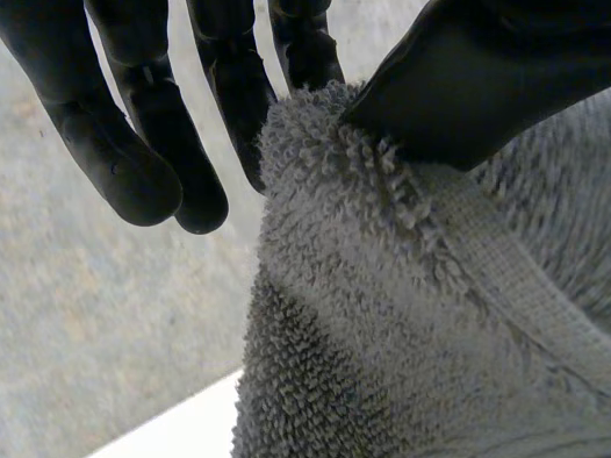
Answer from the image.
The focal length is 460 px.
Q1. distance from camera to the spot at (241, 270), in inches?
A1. I'd estimate 23.9 inches.

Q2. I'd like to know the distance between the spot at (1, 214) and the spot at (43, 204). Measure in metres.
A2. Close to 0.047 metres.

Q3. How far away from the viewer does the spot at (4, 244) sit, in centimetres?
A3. Around 50.9 centimetres.

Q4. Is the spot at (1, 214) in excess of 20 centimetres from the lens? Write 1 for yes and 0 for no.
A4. 1

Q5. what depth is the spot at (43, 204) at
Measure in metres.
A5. It's roughly 0.523 metres from the lens.

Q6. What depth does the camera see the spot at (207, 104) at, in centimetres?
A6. It's 58.8 centimetres away.

